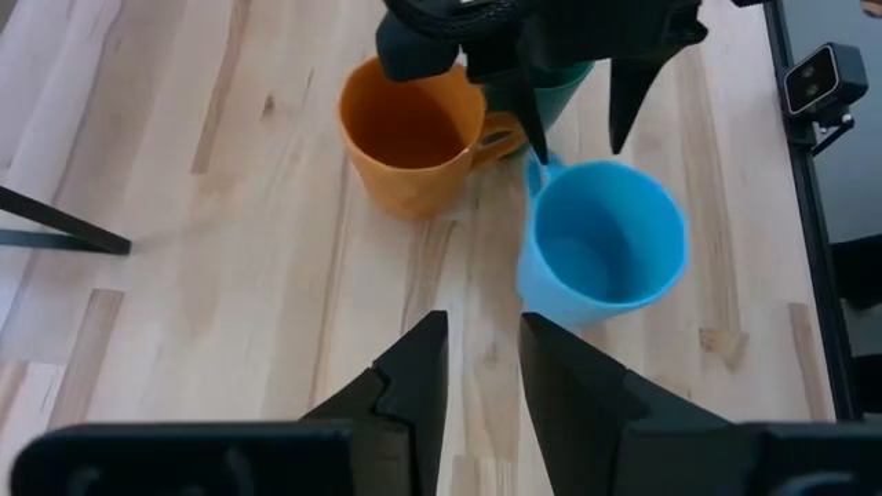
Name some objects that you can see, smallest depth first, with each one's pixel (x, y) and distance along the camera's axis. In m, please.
1. blue cup: [602, 240], 0.314 m
2. black camera: [833, 76], 0.352 m
3. orange mug: [414, 146], 0.353 m

